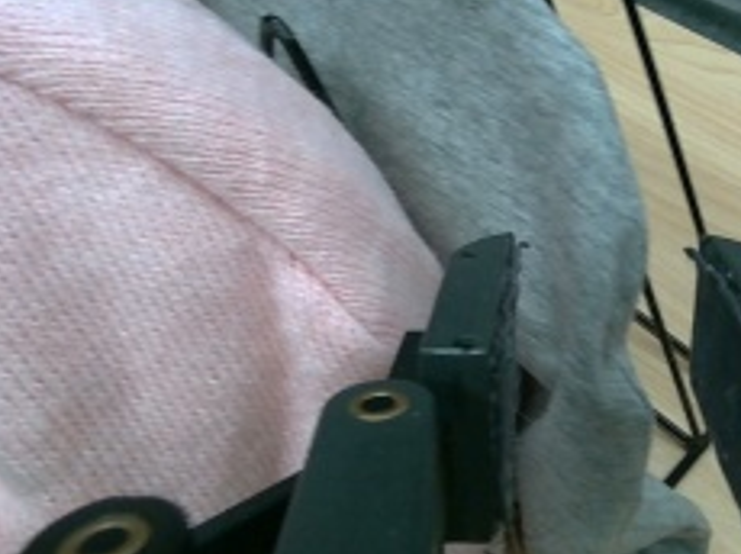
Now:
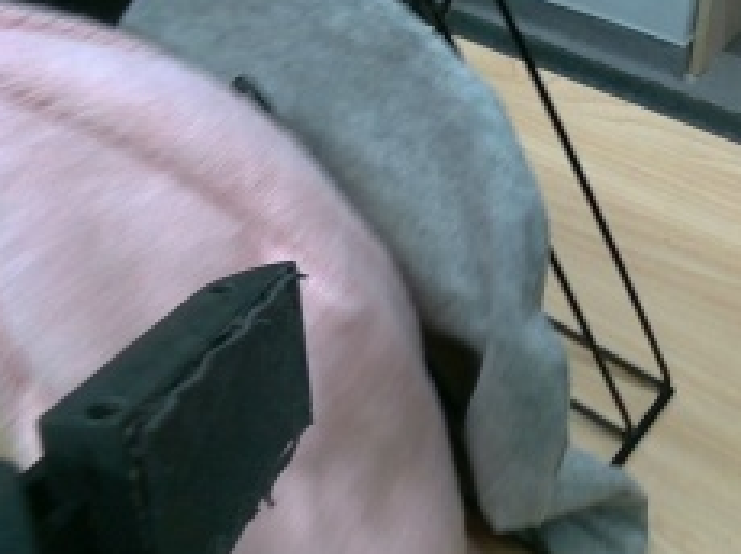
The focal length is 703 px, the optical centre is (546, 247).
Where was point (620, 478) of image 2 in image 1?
[687, 512]
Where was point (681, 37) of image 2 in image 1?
out of view
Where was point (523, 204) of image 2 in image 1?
[620, 219]
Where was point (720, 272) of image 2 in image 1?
out of view
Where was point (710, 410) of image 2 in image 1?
out of view
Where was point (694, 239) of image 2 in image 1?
out of view
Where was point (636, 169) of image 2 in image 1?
[728, 128]
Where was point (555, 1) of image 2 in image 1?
out of view
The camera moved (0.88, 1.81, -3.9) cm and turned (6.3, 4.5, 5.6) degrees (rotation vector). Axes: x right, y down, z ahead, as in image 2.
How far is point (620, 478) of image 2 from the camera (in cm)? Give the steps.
Match in image 1: (687, 512)
Lens distortion: small
Without the rotation = (687, 512) rotated by (-6.3, -4.5, -5.6) degrees = (665, 587)
Disparity in y = 587 − 478 = 109 px
Pixels from centre = 587 − 247 = 340 px
Depth = (focal length × move down − pixels from centre × move ahead) ÷ disparity = (703 × 1.81 − 340 × (-3.9)) ÷ 109 = (1272.43 − (-1326)) ÷ 109 = 2598.43 ÷ 109 = 23.8 cm
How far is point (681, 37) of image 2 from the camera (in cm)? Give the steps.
Match in image 1: out of view, so can't triangulate
Estimated depth ≈ 148.2 cm
